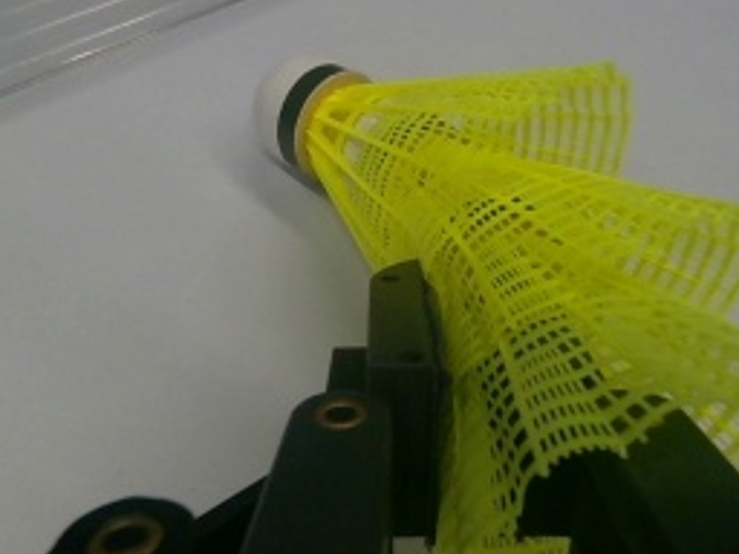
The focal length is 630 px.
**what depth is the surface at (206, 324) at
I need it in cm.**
13.1 cm

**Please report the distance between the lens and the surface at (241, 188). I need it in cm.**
15.3 cm

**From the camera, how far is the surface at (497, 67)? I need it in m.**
0.191 m

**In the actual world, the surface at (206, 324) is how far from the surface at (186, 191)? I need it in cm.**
3.7 cm

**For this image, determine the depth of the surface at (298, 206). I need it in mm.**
152 mm

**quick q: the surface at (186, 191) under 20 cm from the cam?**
Yes

